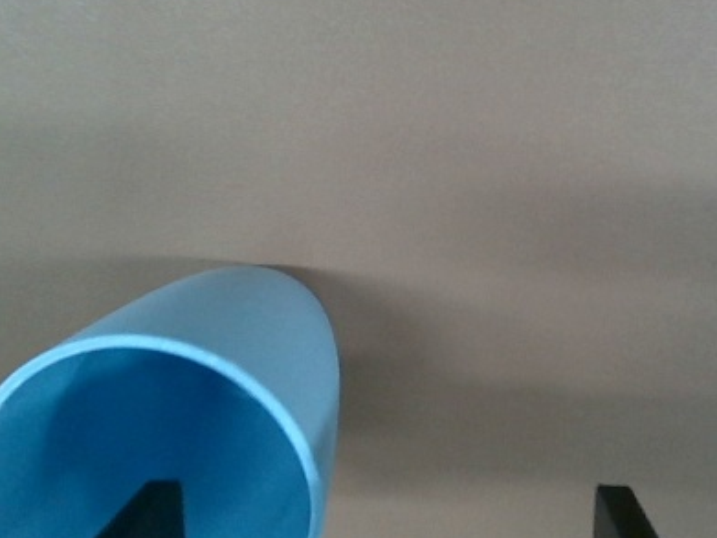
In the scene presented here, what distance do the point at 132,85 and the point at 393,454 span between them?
0.16 meters

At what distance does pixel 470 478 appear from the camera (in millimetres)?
268

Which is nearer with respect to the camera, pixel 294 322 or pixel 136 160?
pixel 294 322

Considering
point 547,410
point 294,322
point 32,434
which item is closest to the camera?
point 32,434

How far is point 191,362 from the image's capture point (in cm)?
26.3

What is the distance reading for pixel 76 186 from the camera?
10.00 inches

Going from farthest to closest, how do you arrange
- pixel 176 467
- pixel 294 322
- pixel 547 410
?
pixel 547 410, pixel 176 467, pixel 294 322

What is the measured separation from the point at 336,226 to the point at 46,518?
0.12 metres

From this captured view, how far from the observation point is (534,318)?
0.819 ft

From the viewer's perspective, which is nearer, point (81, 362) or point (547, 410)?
point (81, 362)

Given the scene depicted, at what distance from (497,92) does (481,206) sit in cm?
3.9

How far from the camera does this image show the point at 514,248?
0.24 m

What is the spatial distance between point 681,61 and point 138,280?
20.1 centimetres

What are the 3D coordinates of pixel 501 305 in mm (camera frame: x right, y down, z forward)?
(51, 13, 250)

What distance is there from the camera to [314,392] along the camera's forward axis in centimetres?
18.3

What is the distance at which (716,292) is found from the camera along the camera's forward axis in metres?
0.24

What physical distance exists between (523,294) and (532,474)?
71 mm

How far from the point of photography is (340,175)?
0.24 metres

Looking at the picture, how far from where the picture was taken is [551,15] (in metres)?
0.22

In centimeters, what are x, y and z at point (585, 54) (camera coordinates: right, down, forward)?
(7.5, -7.1, 22.4)

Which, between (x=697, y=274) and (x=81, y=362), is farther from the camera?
(x=697, y=274)

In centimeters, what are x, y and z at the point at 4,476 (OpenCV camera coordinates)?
(-8.2, 4.8, 17.7)

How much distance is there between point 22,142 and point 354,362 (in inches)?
5.35
